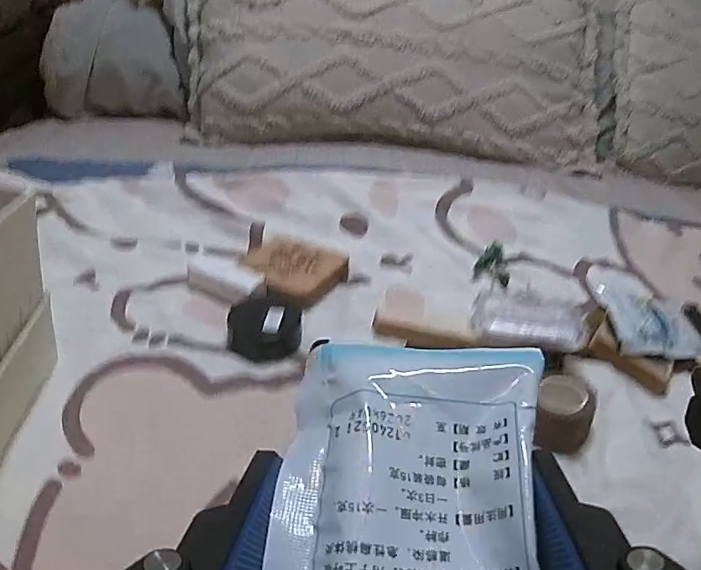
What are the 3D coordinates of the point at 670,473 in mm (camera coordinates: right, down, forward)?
(178, 103, 235)

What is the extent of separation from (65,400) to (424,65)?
661mm

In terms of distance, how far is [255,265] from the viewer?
389mm

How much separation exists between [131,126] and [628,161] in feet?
2.760

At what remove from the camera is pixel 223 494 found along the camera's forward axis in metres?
0.224

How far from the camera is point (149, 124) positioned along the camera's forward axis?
0.797 meters

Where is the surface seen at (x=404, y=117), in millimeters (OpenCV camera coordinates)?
(76, -252, 742)

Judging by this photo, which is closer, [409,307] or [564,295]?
[409,307]

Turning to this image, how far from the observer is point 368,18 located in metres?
0.697

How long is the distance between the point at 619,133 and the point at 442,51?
0.339 m

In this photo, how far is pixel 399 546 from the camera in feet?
0.302

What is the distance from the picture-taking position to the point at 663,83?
73.3 cm

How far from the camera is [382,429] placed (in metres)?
0.113

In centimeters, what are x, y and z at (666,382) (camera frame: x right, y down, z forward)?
(21.3, 6.3, 29.7)

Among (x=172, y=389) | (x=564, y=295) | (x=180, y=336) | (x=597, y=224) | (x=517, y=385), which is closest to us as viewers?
(x=517, y=385)

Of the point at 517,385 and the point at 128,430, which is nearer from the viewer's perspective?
the point at 517,385

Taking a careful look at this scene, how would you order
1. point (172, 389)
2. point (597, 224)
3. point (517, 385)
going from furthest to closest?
point (597, 224) > point (172, 389) > point (517, 385)

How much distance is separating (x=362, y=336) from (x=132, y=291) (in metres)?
0.177

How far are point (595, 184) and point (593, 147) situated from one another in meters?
0.104

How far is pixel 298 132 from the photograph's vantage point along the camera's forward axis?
743 mm

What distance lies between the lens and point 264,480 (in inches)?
4.09

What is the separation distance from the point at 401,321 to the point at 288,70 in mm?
537

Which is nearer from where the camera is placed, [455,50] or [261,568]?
[261,568]
